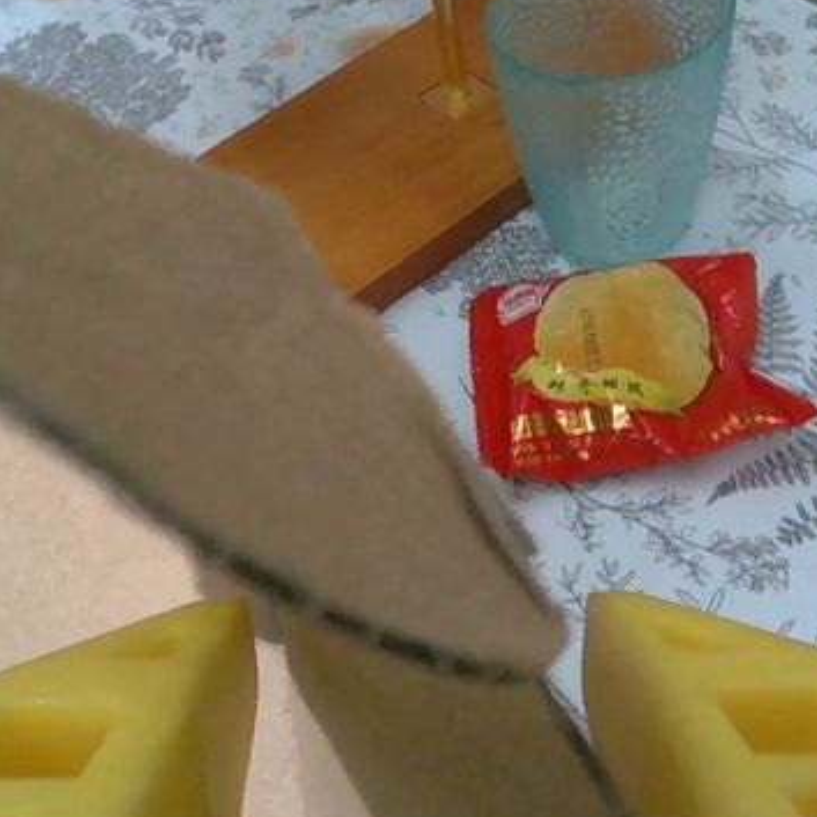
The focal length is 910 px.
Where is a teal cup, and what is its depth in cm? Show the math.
Location: (612, 91)
Edge pixels: (505, 120), (722, 80)
Size in pixels = sqrt((722 - 505)^2 + (120 - 80)^2) = 221 px
Physical size ≈ 6.8 cm
Depth = focal length * physical size / size in pixels = 910 * 6.8 / 221 = 28.0 cm
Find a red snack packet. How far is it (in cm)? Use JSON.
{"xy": [637, 362], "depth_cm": 28.5}
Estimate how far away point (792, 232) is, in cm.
33.3
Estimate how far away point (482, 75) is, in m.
0.399
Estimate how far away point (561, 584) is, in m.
0.265
